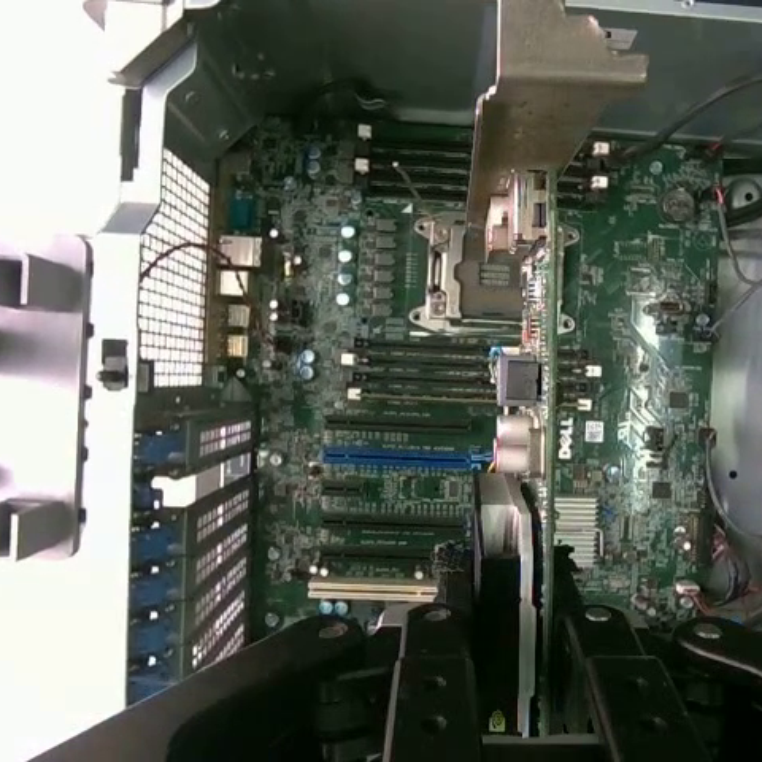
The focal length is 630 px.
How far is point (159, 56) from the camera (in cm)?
24.3
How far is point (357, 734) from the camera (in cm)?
9.8
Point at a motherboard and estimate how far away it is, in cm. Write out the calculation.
Position in the image: (381, 342)
Endpoints: (240, 377), (710, 377)
Size in pixels = 710 - 240 = 470 px
Real size: about 29.4 cm
Distance from the camera = focal length * real size / size in pixels = 630 * 29.4 / 470 = 39.4 cm
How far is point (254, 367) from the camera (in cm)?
38.1
